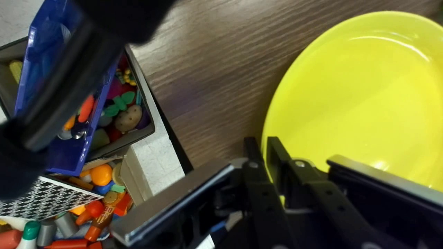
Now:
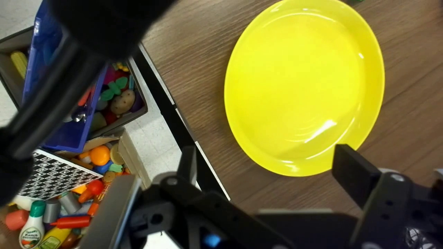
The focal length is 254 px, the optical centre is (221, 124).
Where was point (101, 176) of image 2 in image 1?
[101, 197]
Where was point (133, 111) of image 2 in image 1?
[140, 128]
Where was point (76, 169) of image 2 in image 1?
[73, 191]
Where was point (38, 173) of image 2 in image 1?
[31, 195]
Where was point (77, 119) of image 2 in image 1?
[77, 137]
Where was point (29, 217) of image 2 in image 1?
[22, 239]
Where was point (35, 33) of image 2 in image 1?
[29, 44]
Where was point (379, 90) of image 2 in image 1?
out of view
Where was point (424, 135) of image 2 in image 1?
out of view
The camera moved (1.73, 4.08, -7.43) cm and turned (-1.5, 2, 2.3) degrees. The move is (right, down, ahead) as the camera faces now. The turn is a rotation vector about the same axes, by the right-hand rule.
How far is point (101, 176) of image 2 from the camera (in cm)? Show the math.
Match in image 1: (101, 197)
Lens distortion: small
Corrected for the turn = (101, 197) rotated by (1.5, -2, -2.3) degrees = (94, 196)
Disparity in y = 196 − 176 = 20 px
Pixels from centre = 196 − 124 = 72 px
Depth = (focal length × move down − pixels from centre × move ahead) / disparity = (254 × 4.08 − 72 × (-7.43)) / 20 = (1036.32 − (-534.96)) / 20 = 1571.28 / 20 = 78.6 cm
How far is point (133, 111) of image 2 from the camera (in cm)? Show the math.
Match in image 1: (140, 128)
Lens distortion: small
Corrected for the turn = (140, 128) rotated by (1.5, -2, -2.3) degrees = (130, 125)
Disparity in y = 125 − 111 = 14 px
Pixels from centre = 125 − 124 = 1 px
Depth = (focal length × move down − pixels from centre × move ahead) / disparity = (254 × 4.08 − 1 × (-7.43)) / 14 = (1036.32 − (-7.43)) / 14 = 1043.75 / 14 = 74.6 cm
